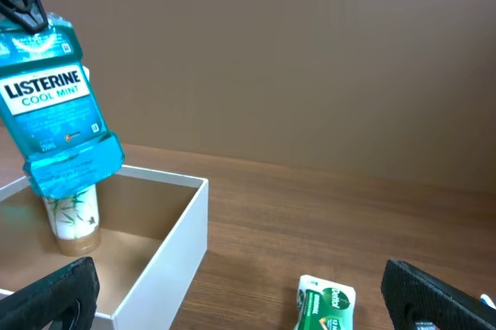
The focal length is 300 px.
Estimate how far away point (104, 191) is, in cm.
36.3
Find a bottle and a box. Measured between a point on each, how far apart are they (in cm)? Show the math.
Bottle: at (25, 65), depth ≈ 20.3 cm
Box: at (150, 237), depth ≈ 38.6 cm
Offset across the image ≈ 16.6 cm
Depth offset = 38.6 − 20.3 = 18.3 cm
Distance = √(offset across the image² + depth offset²) = √(16.6² + 18.3²) = 24.7 cm
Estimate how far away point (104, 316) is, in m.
0.17
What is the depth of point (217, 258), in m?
0.37
